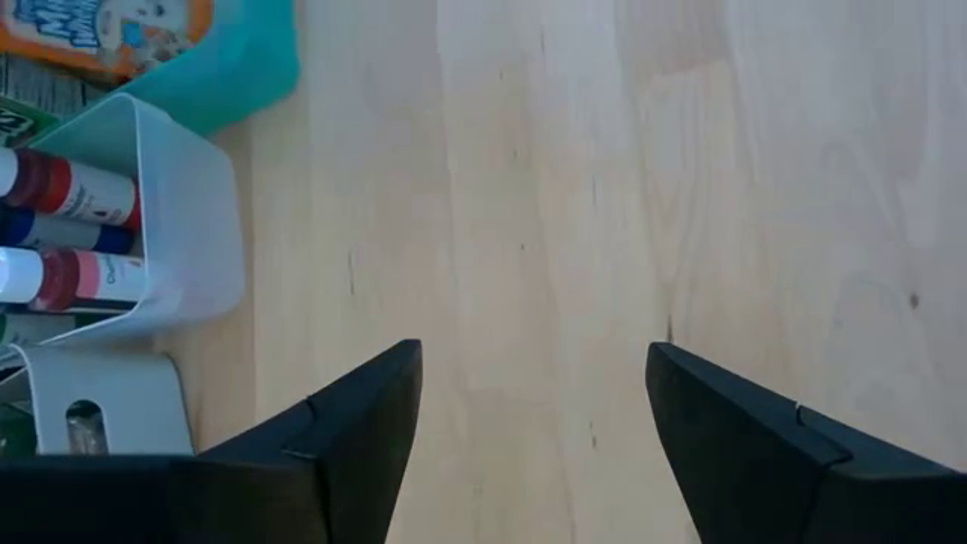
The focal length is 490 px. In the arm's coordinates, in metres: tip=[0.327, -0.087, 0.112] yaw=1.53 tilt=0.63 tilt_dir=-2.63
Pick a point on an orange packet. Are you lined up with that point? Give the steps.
Orange packet: pixel (41, 24)
Going straight down, the gripper lands at: (608, 364)
Offset right in the image ≈ -0.323 m
Offset up in the image ≈ 0.205 m
Image right, in the arm's axes = (cos(yaw), sin(yaw)) = (cos(1.53), sin(1.53)) = (0.041, 0.999)
Image up, in the arm's axes = (-sin(yaw), cos(yaw)) = (-0.999, 0.041)
Move = offset right × image right + offset up × image up = -0.323 × (0.041, 0.999) + 0.205 × (-0.999, 0.041) = (-0.218, -0.314) m
New position = tip + move = (0.327, -0.087) + (-0.218, -0.314) = (0.109, -0.401) m
Distance to move = √((-0.218)² + (-0.314)²) = 0.382 m
Lined up (within 0.02 m)? 0.382 ≥ 0.02, so no
